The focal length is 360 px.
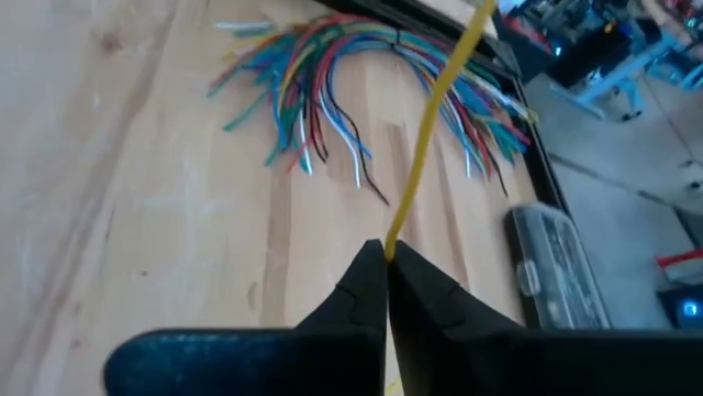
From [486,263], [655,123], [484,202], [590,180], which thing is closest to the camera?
[486,263]

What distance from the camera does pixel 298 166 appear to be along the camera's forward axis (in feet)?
0.872

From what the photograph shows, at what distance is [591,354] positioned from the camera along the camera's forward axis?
0.034 metres

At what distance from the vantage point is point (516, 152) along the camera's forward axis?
42.2 cm

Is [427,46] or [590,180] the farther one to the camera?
[590,180]

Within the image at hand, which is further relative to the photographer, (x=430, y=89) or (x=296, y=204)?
(x=430, y=89)

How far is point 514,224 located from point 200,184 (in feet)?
0.922

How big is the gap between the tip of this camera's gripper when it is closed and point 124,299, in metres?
0.146

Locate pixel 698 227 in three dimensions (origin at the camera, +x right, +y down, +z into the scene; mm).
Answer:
(2908, 264, 2944)

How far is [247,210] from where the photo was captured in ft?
0.760

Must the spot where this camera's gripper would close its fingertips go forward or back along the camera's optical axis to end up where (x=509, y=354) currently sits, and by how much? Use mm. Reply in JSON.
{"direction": "back", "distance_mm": 72}

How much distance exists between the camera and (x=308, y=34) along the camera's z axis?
31.2cm

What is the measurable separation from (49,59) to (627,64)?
3.473 metres

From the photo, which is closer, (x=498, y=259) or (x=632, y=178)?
(x=498, y=259)

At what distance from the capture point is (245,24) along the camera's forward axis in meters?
0.302

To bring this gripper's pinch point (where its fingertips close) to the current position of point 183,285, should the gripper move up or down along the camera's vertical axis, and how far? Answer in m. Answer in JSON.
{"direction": "down", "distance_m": 0.031}

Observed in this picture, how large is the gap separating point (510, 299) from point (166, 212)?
0.284 meters

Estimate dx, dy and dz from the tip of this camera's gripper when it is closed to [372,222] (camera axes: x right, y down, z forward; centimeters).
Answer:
(0.7, 0.3, 16.9)

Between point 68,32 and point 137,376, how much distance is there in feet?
0.911

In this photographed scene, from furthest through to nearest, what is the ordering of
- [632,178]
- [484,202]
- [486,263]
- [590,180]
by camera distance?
[632,178]
[590,180]
[484,202]
[486,263]

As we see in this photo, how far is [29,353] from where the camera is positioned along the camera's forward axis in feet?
0.503

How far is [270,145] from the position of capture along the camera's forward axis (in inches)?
10.33

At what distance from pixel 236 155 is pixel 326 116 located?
0.088 meters

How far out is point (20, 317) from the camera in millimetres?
157

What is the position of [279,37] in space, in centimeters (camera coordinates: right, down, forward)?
(-6.0, -13.5, 30.4)

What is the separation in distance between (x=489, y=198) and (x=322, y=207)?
0.194 m

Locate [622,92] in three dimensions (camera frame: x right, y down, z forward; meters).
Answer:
(2.703, -1.018, 3.492)
